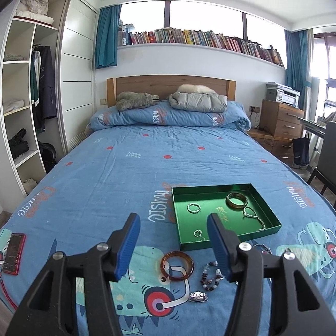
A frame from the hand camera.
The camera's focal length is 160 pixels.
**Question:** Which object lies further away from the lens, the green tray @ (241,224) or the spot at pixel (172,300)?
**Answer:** the green tray @ (241,224)

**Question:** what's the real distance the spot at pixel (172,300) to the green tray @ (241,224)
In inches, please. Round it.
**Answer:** 11 in

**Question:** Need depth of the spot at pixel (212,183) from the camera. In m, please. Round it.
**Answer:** 0.60 m

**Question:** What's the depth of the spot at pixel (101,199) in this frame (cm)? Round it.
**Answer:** 51 cm

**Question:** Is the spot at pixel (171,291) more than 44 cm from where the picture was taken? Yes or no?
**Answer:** no

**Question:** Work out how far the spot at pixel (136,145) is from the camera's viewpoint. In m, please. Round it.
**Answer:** 0.98 m

